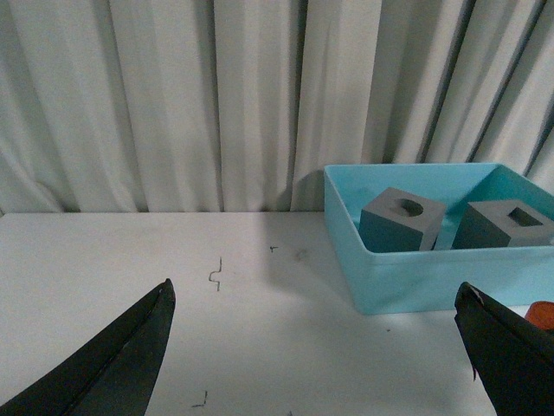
Q1. how far forward must the claw go to be level with the blue box located at 415,277
(Unit: cm) Roughly is fine.
A1. 22

Q2. Which direction and how far sideways to align the fingertips with the blue box located at 415,277, in cm? Roughly is fine.
A2. right by 15

